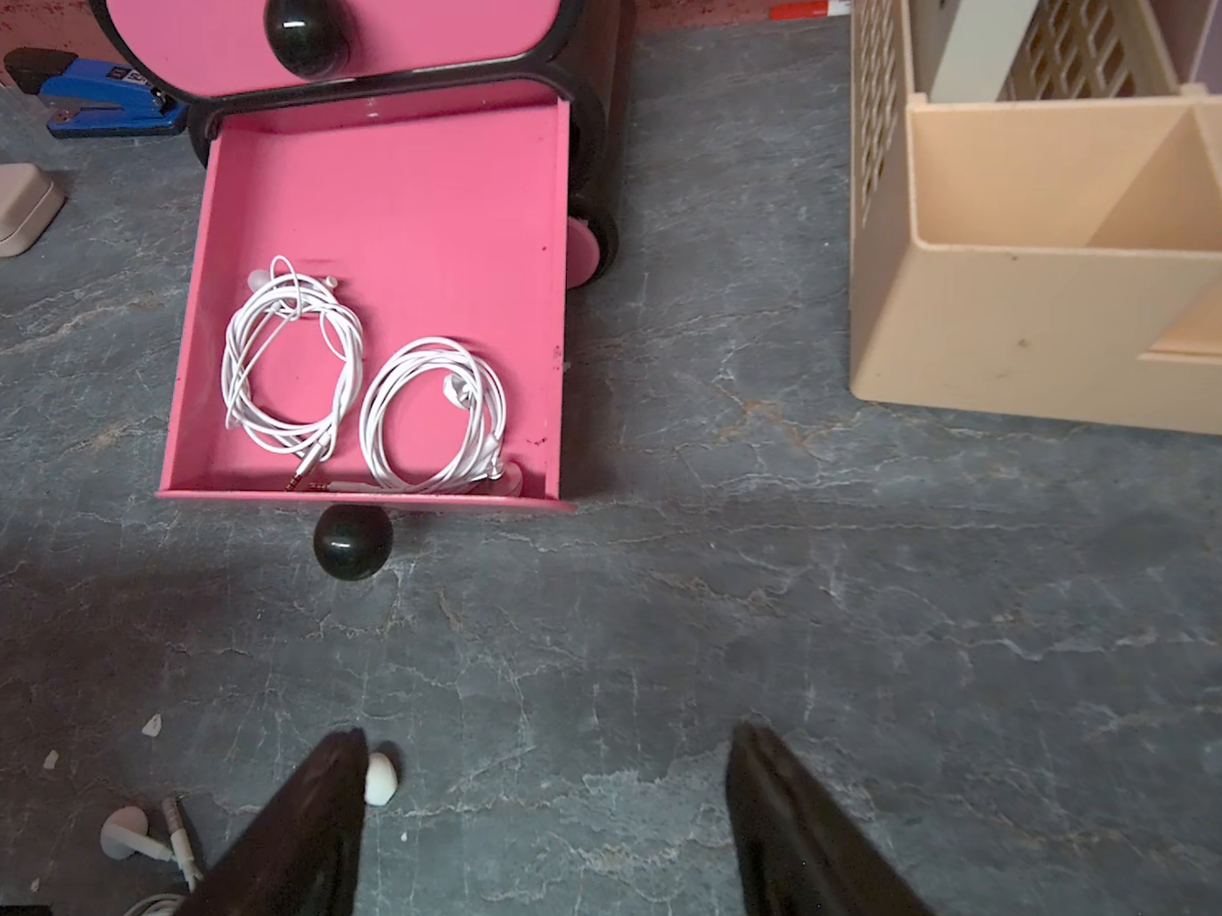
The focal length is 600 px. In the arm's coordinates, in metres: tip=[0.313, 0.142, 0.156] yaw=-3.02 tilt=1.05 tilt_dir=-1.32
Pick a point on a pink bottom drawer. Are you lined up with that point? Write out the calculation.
Pink bottom drawer: pixel (421, 210)
Where the gripper would land if it went straight down: (627, 809)
Gap right in the picture ~ -0.072 m
Gap up in the picture ~ 0.219 m
Picture right, in the arm's axes = (cos(yaw), sin(yaw)) = (cos(-3.02), sin(-3.02)) = (-0.993, -0.121)
Picture up, in the arm's axes = (-sin(yaw), cos(yaw)) = (0.121, -0.993)
Move = gap right * picture right + gap up * picture up = -0.072 * (-0.993, -0.121) + 0.219 * (0.121, -0.993) = (0.098, -0.209) m
Goal = tip + move = (0.313, 0.142) + (0.098, -0.209) = (0.411, -0.067) m
Distance to move = sqrt(0.098**2 + (-0.209)**2) = 0.231 m
Lined up (within 0.02 m)? 0.231 >= 0.02, so no
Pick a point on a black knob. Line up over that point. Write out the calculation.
Black knob: pixel (302, 10)
Where the gripper would land if it went straight down: (627, 809)
Gap right in the picture ~ -0.080 m
Gap up in the picture ~ 0.212 m
Picture right, in the arm's axes = (cos(yaw), sin(yaw)) = (cos(-3.02), sin(-3.02)) = (-0.993, -0.121)
Picture up, in the arm's axes = (-sin(yaw), cos(yaw)) = (0.121, -0.993)
Move = gap right * picture right + gap up * picture up = -0.080 * (-0.993, -0.121) + 0.212 * (0.121, -0.993) = (0.105, -0.201) m
Goal = tip + move = (0.313, 0.142) + (0.105, -0.201) = (0.418, -0.059) m
Distance to move = sqrt(0.105**2 + (-0.201)**2) = 0.227 m
Lined up before moving (within 0.02 m)? 0.227 >= 0.02, so no
